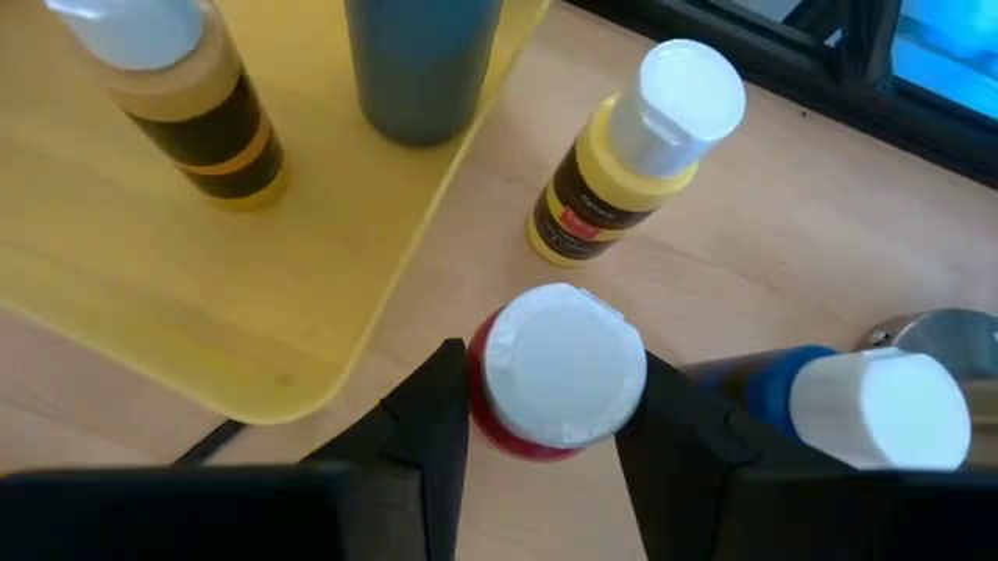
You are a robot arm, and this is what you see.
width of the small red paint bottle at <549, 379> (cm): 3
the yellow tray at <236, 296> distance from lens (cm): 18
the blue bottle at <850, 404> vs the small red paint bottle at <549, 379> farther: blue bottle
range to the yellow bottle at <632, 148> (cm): 13
